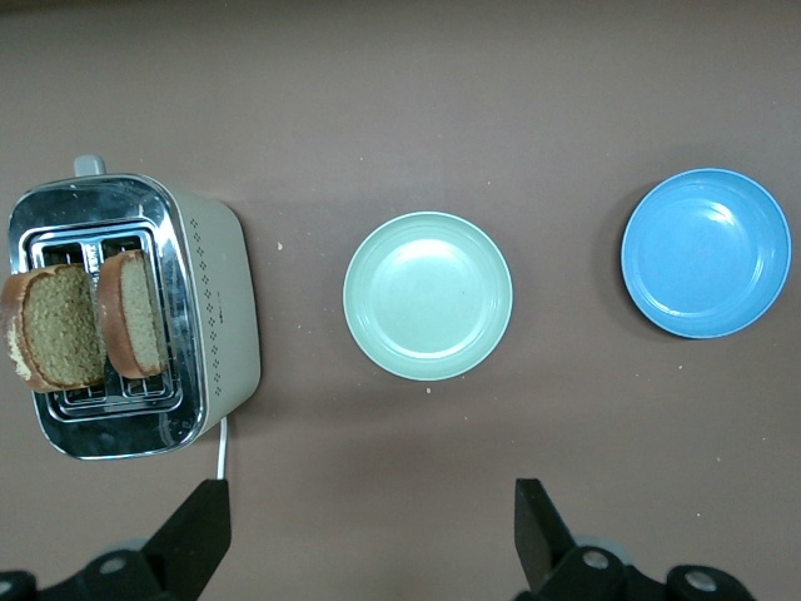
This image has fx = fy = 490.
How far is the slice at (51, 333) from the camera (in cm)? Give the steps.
Physical span ~ 10.0 cm
Edge pixels: (41, 269), (61, 388)
Span in the image = sqrt((61 - 41)**2 + (388 - 269)**2) = 121 px
Depth = focal length * physical span / span in the image = 490 * 10.0 / 121 = 40.5 cm
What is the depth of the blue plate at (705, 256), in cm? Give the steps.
Physical span ~ 19.6 cm
Edge pixels: (706, 169), (706, 337)
Span in the image = 337 - 169 = 168 px
Depth = focal length * physical span / span in the image = 490 * 19.6 / 168 = 57.2 cm
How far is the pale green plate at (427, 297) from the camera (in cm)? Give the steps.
Physical span ~ 19.8 cm
Edge pixels: (368, 355), (486, 237)
Span in the image = sqrt((486 - 368)**2 + (355 - 237)**2) = 167 px
Depth = focal length * physical span / span in the image = 490 * 19.8 / 167 = 58.1 cm
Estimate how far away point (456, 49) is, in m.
0.57
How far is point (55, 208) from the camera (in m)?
0.41
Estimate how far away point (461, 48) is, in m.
0.57
